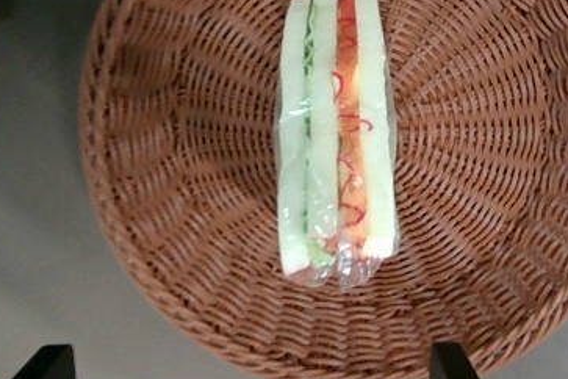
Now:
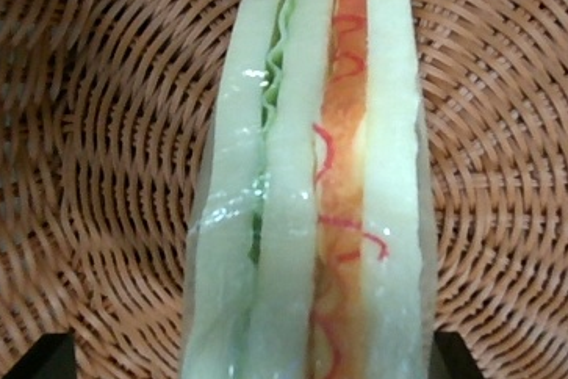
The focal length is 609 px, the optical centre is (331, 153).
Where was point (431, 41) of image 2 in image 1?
[393, 30]
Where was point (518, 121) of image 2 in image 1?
[447, 72]
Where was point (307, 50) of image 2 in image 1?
[325, 37]
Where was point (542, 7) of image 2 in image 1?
[455, 6]
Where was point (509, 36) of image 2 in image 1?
[437, 24]
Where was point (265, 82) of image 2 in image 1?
[304, 54]
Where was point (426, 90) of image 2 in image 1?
[393, 58]
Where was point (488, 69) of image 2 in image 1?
[427, 44]
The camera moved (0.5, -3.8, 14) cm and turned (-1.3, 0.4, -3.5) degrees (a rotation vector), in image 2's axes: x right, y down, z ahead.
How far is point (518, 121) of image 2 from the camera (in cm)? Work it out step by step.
In image 1: (447, 72)
Lens distortion: small
With the camera's turn undone = (447, 72) rotated by (1.3, -0.4, 3.5) degrees = (448, 65)
Parallax in x = 448 - 518 = -70 px
Pixels from centre = 448 - 331 = 117 px
Depth = (focal length · move right - pixels from centre · move ahead) / parallax = (609 · 0.5 - 117 · 14) / (-70) = (304.5 - 1638) / (-70) = -1333.5 / (-70) = 19.1 cm
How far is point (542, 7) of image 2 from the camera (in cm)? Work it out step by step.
In image 1: (455, 6)
Lens distortion: small
With the camera's turn undone = (455, 6) rotated by (1.3, -0.4, 3.5) degrees = (460, -1)
Parallax in x = 460 - 542 = -82 px
Pixels from centre = 460 - 331 = 129 px
Depth = (focal length · move right - pixels from centre · move ahead) / parallax = (609 · 0.5 - 129 · 14) / (-82) = (304.5 - 1806) / (-82) = -1501.5 / (-82) = 18.3 cm
